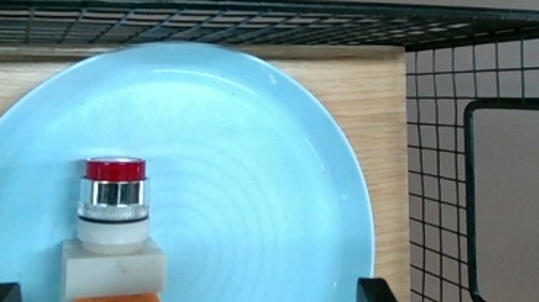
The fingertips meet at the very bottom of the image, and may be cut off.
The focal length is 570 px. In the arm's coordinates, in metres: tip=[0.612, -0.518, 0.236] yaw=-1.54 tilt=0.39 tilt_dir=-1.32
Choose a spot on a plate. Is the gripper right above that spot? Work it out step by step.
Plate: at (257, 188)
Spot straight below the gripper: (147, 242)
Gap right in the image ≈ 0.055 m
Gap up in the image ≈ 0.012 m
Image right, in the arm's axes = (cos(yaw), sin(yaw)) = (cos(-1.54), sin(-1.54)) = (0.031, -1.000)
Image up, in the arm's axes = (-sin(yaw), cos(yaw)) = (1.000, 0.031)
Move = gap right × image right + gap up × image up = 0.055 × (0.031, -1.000) + 0.012 × (1.000, 0.031) = (0.014, -0.055) m
Target = tip + move = (0.612, -0.518) + (0.014, -0.055) = (0.626, -0.573) m
Distance to move = √(0.014² + (-0.055)²) = 0.057 m
Lined up (within 0.02 m)? 0.057 ≥ 0.02, so no
